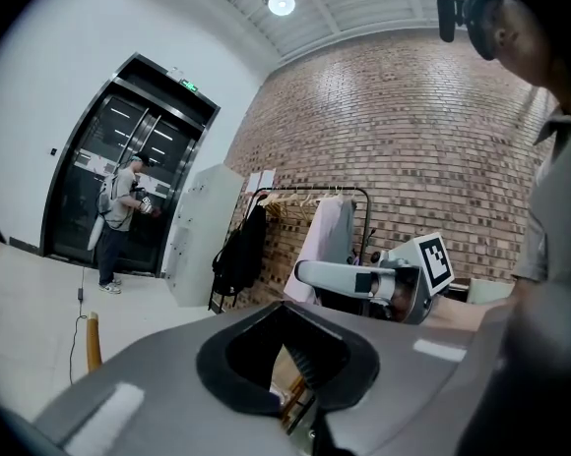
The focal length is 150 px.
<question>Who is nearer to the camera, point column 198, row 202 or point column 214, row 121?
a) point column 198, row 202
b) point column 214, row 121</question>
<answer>a) point column 198, row 202</answer>
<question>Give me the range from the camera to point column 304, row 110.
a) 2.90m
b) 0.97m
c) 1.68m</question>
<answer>c) 1.68m</answer>
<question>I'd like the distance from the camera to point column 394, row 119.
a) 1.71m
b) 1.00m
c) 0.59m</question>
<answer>b) 1.00m</answer>
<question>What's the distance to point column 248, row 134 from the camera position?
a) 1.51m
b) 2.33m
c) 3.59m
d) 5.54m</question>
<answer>b) 2.33m</answer>
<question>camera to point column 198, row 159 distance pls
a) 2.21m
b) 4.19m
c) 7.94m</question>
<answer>a) 2.21m</answer>
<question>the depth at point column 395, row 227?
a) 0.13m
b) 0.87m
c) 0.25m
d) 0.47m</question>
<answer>b) 0.87m</answer>
